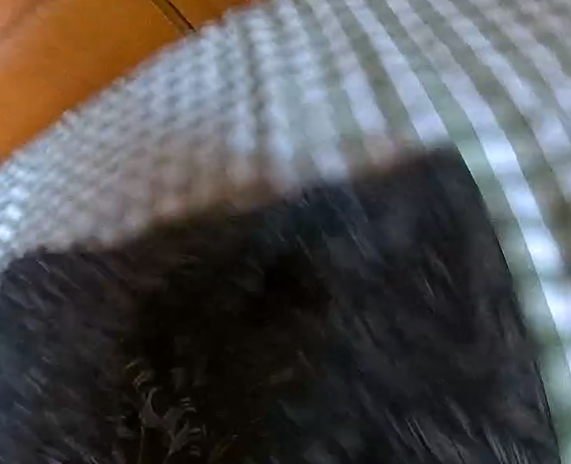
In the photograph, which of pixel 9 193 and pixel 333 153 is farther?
pixel 9 193

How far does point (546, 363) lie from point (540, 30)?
0.220m

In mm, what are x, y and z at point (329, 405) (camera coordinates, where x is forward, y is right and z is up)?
(149, 15, -55)

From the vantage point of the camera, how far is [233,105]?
1.187ft

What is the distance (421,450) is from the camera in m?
0.128

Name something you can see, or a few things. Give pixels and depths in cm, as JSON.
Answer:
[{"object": "pants", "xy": [268, 368], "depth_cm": 16.6}]

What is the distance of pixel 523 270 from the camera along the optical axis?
0.174 metres

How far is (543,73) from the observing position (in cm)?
23.8

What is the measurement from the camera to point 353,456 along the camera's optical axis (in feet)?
0.444

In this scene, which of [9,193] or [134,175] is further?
[9,193]

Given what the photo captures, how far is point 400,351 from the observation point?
0.500ft

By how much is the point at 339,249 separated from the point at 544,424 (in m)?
0.099

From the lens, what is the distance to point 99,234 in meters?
0.350

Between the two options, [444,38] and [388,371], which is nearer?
[388,371]

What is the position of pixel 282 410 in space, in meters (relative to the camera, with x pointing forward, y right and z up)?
(0.154, 0.000, -0.059)

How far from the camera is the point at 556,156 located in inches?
7.96

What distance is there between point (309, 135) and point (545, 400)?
0.663ft

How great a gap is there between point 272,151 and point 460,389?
196 mm
